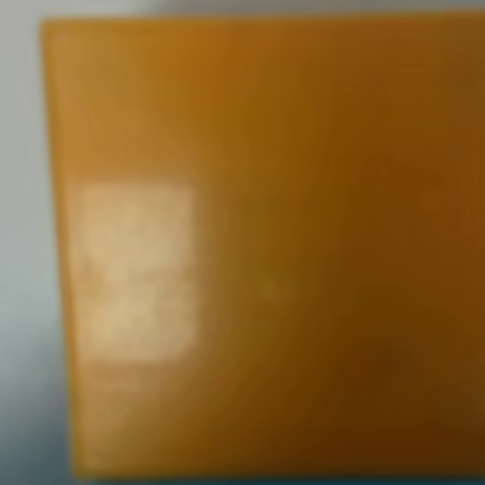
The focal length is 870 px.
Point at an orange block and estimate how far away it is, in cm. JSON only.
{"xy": [291, 192], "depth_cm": 8.3}
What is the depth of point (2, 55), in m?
0.12
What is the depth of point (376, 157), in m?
0.08
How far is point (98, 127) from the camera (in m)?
0.08
